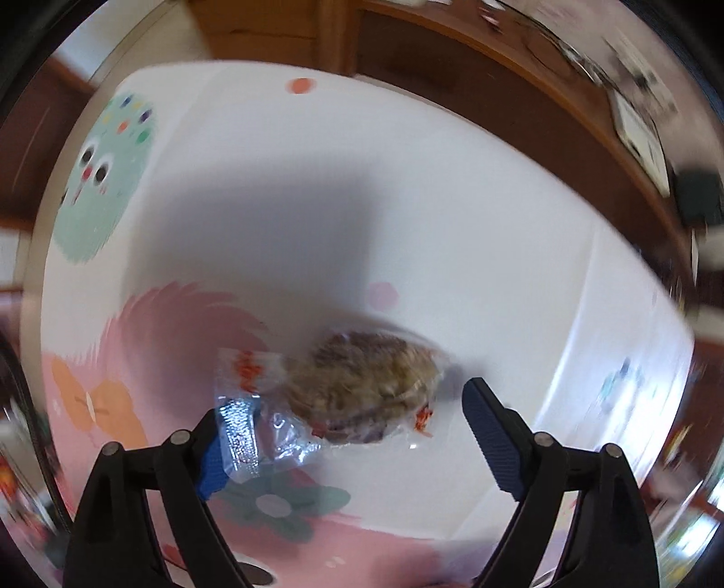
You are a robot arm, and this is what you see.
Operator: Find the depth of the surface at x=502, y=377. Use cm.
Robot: 11.4
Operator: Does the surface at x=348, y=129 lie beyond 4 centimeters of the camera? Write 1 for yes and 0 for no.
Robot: 1
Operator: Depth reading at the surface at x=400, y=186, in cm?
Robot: 10.5
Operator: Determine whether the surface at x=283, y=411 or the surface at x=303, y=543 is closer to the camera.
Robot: surface at x=283, y=411
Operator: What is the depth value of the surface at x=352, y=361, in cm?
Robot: 10.2
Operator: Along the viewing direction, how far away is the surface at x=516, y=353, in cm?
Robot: 11.4
